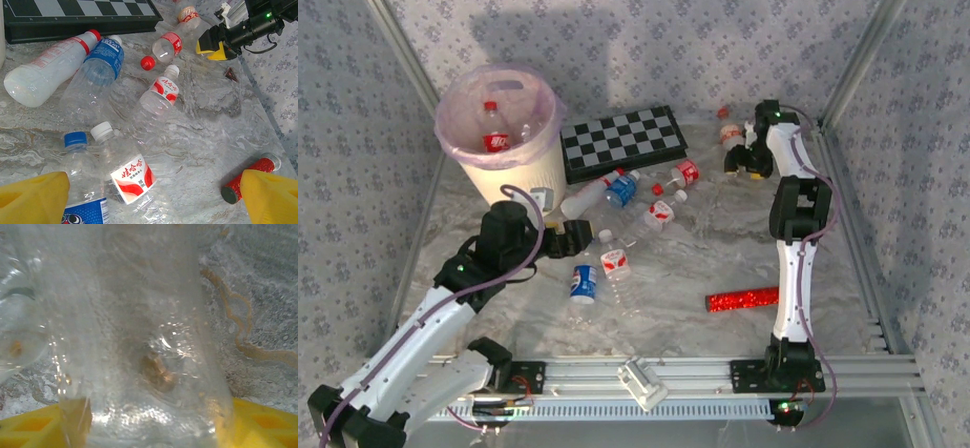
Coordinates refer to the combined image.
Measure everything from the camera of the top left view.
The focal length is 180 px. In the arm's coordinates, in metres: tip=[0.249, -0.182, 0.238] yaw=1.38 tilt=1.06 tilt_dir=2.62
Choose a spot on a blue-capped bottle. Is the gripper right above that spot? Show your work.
Blue-capped bottle: pixel (80, 187)
Spot straight below the gripper: (83, 201)
Error right in the image ≈ -0.005 m
Error up in the image ≈ 0.017 m
Image right, in the arm's axes = (cos(yaw), sin(yaw)) = (cos(1.38), sin(1.38)) = (0.190, 0.982)
Image up, in the arm's axes = (-sin(yaw), cos(yaw)) = (-0.982, 0.190)
Move = error right * image right + error up * image up = -0.005 * (0.190, 0.982) + 0.017 * (-0.982, 0.190) = (-0.018, -0.002) m
New position = tip + move = (0.249, -0.182) + (-0.018, -0.002) = (0.231, -0.184) m
Distance to move = sqrt((-0.018)^2 + (-0.002)^2) = 0.018 m
Lined up (within 0.02 m)? 0.018 < 0.02, so yes
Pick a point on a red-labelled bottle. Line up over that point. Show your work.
Red-labelled bottle: pixel (128, 175)
Spot straight below the gripper: (83, 201)
Error right in the image ≈ 0.053 m
Error up in the image ≈ 0.034 m
Image right, in the arm's axes = (cos(yaw), sin(yaw)) = (cos(1.38), sin(1.38)) = (0.190, 0.982)
Image up, in the arm's axes = (-sin(yaw), cos(yaw)) = (-0.982, 0.190)
Move = error right * image right + error up * image up = 0.053 * (0.190, 0.982) + 0.034 * (-0.982, 0.190) = (-0.023, 0.059) m
New position = tip + move = (0.249, -0.182) + (-0.023, 0.059) = (0.226, -0.123) m
Distance to move = sqrt((-0.023)^2 + 0.059^2) = 0.063 m
Lined up before the move (within 0.02 m)? 0.063 >= 0.02, so no
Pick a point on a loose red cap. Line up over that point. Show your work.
Loose red cap: pixel (148, 62)
Spot straight below the gripper: (83, 201)
Error right in the image ≈ 0.087 m
Error up in the image ≈ 0.273 m
Image right, in the arm's axes = (cos(yaw), sin(yaw)) = (cos(1.38), sin(1.38)) = (0.190, 0.982)
Image up, in the arm's axes = (-sin(yaw), cos(yaw)) = (-0.982, 0.190)
Move = error right * image right + error up * image up = 0.087 * (0.190, 0.982) + 0.273 * (-0.982, 0.190) = (-0.252, 0.137) m
New position = tip + move = (0.249, -0.182) + (-0.252, 0.137) = (-0.003, -0.045) m
Distance to move = sqrt((-0.252)^2 + 0.137^2) = 0.287 m
Lined up before the move (within 0.02 m)? 0.287 >= 0.02, so no
